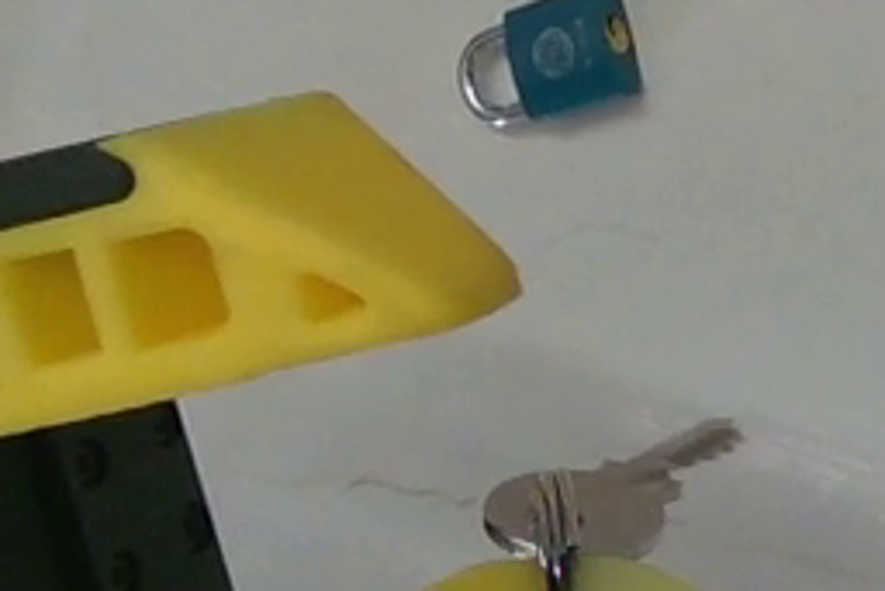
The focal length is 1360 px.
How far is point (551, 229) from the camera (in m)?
0.298
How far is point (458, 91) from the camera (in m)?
0.307
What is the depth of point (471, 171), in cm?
30.9
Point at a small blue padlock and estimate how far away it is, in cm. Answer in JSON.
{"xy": [572, 46], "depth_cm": 27.7}
